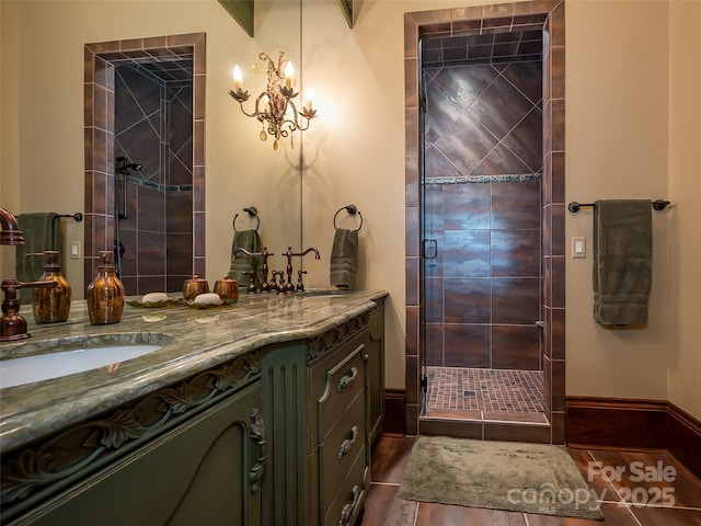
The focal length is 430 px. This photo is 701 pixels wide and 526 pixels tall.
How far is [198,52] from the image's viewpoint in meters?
1.54

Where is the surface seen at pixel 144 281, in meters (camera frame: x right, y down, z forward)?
(-0.61, 0.05, 1.27)

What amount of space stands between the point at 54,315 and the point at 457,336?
3.57 m

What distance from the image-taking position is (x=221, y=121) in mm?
1684

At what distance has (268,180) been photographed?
7.75 ft

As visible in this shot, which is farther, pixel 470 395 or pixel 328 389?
pixel 470 395

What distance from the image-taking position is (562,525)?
1751 millimetres

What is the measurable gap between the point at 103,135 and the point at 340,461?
1.24 meters

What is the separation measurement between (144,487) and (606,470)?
2.38 meters

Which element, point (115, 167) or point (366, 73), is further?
point (366, 73)

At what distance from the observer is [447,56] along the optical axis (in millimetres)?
3887

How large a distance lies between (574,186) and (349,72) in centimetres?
154

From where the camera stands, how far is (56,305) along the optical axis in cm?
106

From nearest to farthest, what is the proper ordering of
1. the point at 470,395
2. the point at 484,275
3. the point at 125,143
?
the point at 125,143 < the point at 470,395 < the point at 484,275

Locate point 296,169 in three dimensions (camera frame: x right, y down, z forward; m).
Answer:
(-0.35, -0.61, 2.76)

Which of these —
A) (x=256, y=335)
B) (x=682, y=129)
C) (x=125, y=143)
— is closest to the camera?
(x=256, y=335)

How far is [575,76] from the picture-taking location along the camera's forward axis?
248cm

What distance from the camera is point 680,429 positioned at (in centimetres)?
225

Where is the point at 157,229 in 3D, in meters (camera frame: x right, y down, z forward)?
(-0.55, -0.10, 1.21)

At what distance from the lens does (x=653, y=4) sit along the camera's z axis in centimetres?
240

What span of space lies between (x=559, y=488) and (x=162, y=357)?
2032 millimetres

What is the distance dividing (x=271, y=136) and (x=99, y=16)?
1250 mm
